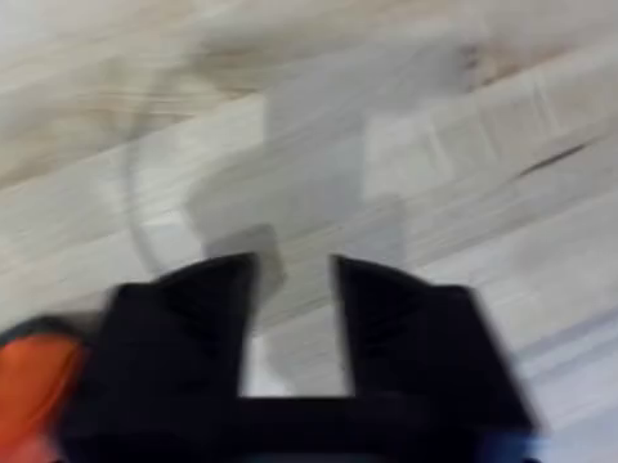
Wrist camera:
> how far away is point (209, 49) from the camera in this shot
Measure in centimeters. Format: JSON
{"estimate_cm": 26.9}
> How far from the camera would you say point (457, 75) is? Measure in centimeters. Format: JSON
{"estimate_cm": 29.0}
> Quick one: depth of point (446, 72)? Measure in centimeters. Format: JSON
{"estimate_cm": 28.9}
